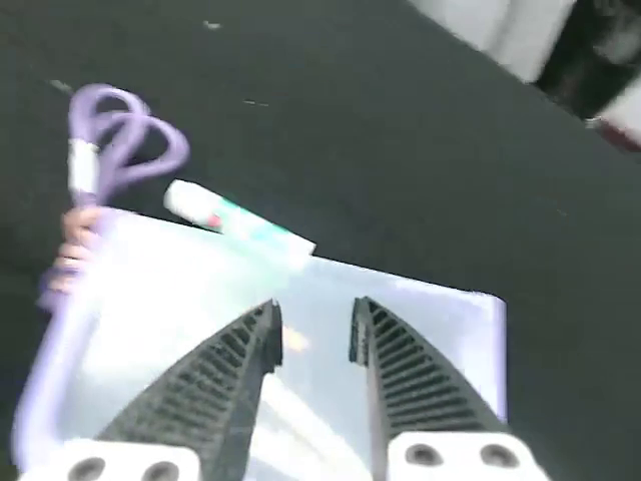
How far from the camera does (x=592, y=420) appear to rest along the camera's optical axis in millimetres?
259

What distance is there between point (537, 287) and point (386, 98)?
17.0 centimetres

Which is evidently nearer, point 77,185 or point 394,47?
point 77,185

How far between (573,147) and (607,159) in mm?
30

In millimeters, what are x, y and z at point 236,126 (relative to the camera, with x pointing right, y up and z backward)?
(-52, 71, -301)

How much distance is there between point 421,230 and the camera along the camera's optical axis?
29.4cm

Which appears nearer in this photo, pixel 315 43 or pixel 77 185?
pixel 77 185

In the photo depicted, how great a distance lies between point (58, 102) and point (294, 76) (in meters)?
0.156

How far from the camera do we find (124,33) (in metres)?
0.316

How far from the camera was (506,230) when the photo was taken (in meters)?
0.308

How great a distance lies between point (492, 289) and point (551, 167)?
123 millimetres

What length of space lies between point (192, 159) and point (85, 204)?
0.066m

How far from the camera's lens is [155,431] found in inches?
3.21

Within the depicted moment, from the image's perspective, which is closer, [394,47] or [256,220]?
[256,220]

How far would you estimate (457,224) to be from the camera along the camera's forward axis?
0.302 metres

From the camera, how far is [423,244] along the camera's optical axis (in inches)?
11.40

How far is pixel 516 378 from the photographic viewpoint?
26.2 cm

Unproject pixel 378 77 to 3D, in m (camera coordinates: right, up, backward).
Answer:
(0.049, 0.120, -0.350)

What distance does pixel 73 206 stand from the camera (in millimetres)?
255

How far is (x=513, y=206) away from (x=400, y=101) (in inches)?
4.43

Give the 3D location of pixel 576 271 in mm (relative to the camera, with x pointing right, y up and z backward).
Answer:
(174, -25, -304)
